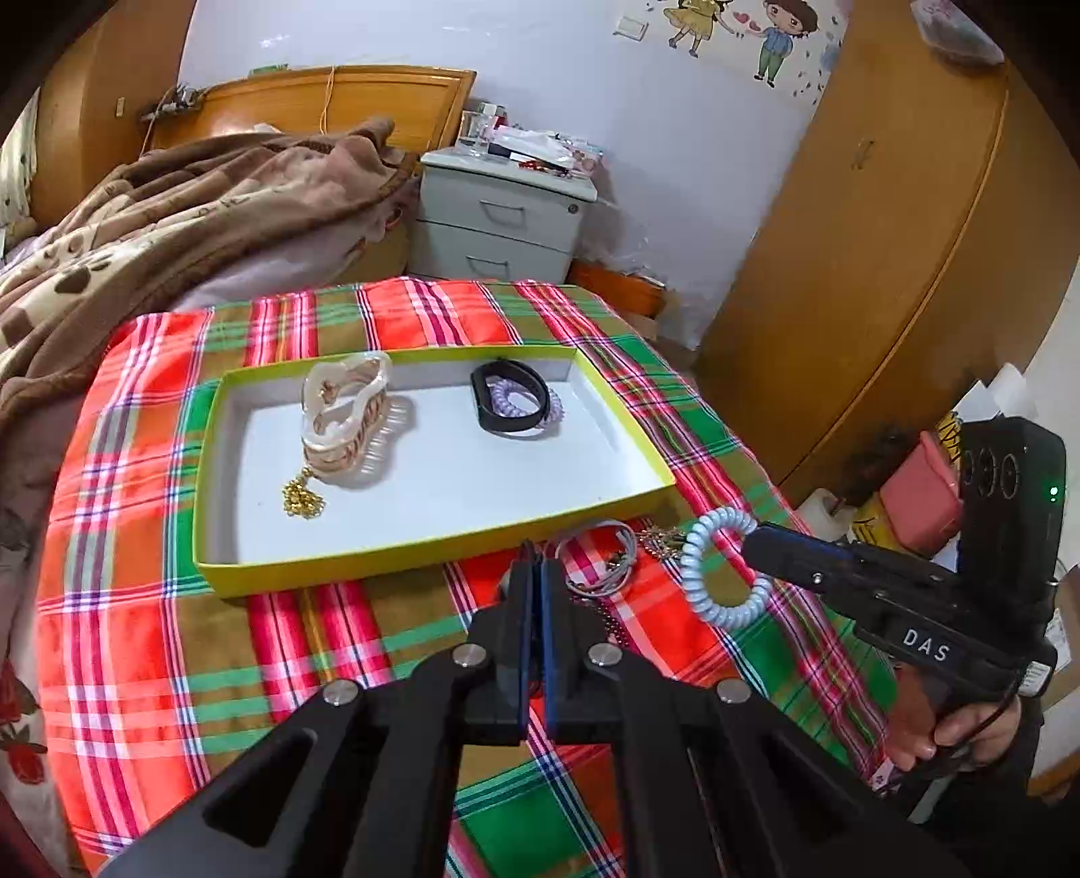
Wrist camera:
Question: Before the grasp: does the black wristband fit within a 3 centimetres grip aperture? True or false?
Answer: False.

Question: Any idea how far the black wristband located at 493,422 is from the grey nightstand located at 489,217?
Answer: 76.4 centimetres.

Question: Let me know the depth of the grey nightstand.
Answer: 82.3 centimetres.

